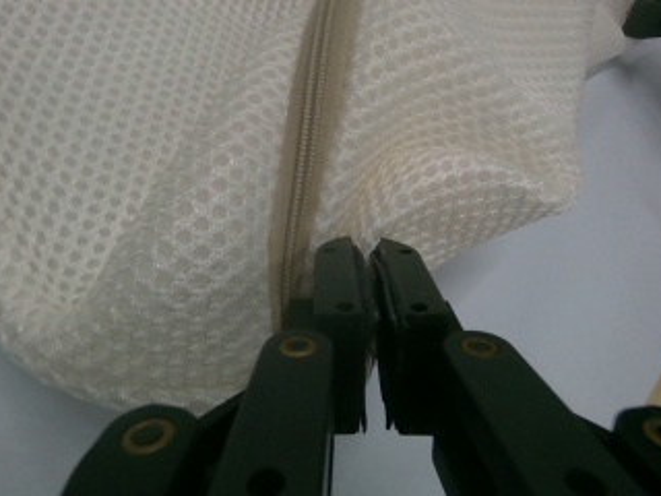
What's the range from the camera to the zipper seen at [306, 156] in centimetres? Digits only.
=> 10.8
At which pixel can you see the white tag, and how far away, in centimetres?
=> no white tag in this image
